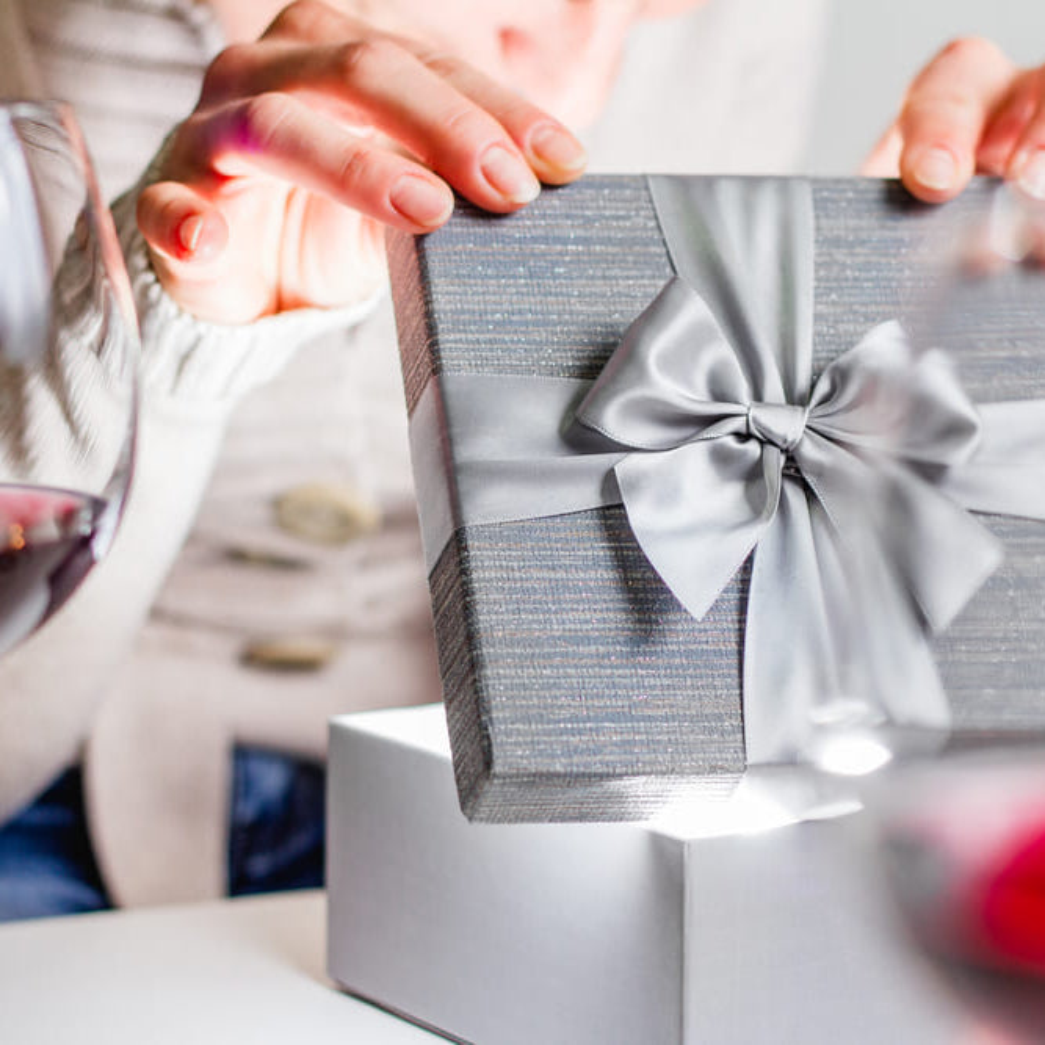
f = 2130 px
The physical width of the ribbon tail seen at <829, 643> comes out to 3.8 centimeters.
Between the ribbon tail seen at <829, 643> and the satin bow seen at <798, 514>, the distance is 3.0 centimeters.
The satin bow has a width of 10.3 centimeters.
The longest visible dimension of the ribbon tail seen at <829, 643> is 5.4 centimeters.
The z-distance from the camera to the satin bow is 47.0 centimeters.
